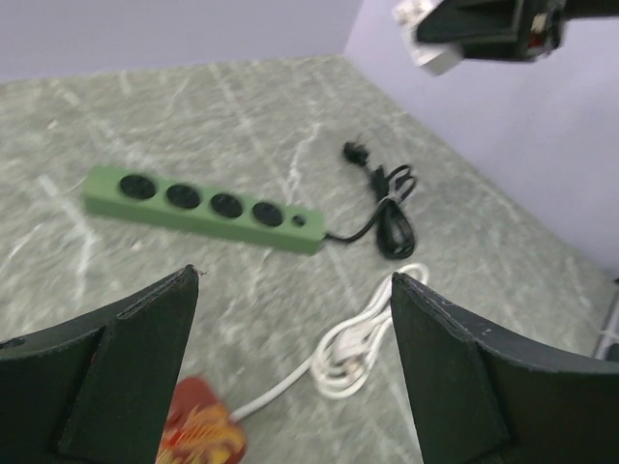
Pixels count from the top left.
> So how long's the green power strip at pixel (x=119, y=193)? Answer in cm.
24.7 cm.
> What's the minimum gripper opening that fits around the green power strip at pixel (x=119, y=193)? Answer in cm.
roughly 5.1 cm
